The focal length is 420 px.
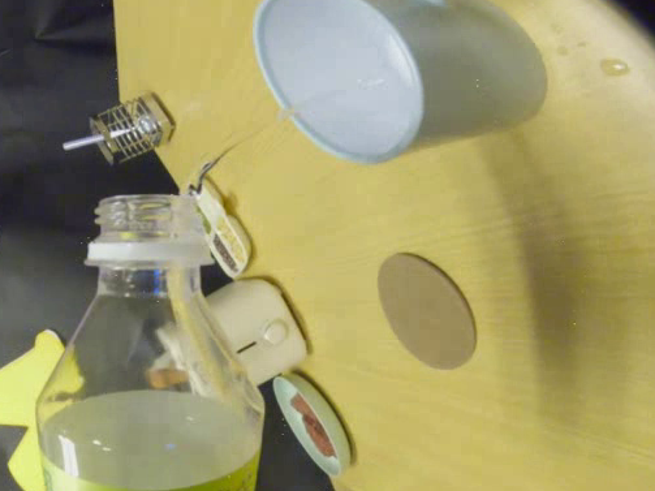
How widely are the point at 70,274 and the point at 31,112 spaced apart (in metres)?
0.401

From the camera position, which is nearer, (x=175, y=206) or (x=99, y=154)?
(x=175, y=206)

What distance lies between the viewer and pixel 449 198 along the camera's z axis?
0.241 meters

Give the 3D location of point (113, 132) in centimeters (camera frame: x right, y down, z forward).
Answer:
(-25.9, -18.5, 48.9)

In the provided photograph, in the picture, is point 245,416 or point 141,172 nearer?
point 245,416

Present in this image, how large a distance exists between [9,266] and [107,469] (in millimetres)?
748

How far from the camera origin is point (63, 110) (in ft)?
2.228

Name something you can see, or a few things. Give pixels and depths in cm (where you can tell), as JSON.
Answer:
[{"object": "uncapped bottle", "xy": [150, 447], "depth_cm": 7.2}, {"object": "cup", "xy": [401, 69]}]

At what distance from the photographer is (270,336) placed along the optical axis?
0.482 metres

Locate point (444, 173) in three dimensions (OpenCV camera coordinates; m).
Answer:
(0.072, -0.049, 0.235)

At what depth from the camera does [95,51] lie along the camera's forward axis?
722 mm

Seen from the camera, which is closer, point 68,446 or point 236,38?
point 68,446

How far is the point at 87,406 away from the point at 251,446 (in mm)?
42

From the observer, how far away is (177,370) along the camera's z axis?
84 mm

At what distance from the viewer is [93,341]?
0.082 m

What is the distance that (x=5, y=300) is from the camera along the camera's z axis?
59.2 centimetres

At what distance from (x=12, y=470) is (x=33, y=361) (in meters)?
0.291

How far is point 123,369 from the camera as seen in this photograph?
79mm
